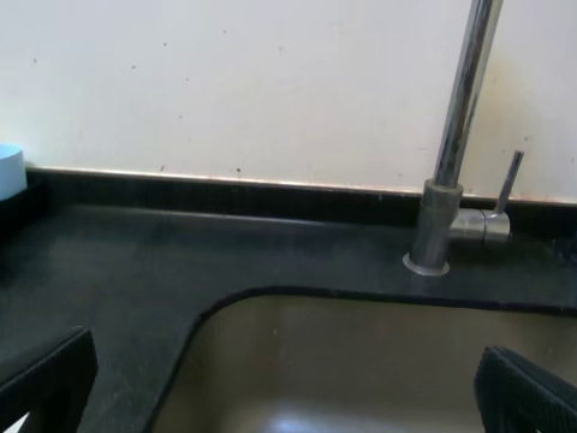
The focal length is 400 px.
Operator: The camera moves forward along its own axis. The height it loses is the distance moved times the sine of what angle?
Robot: roughly 27 deg
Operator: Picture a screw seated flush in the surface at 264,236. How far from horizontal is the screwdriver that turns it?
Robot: roughly 90 deg
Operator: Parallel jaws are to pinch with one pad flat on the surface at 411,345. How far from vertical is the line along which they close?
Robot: roughly 8 deg
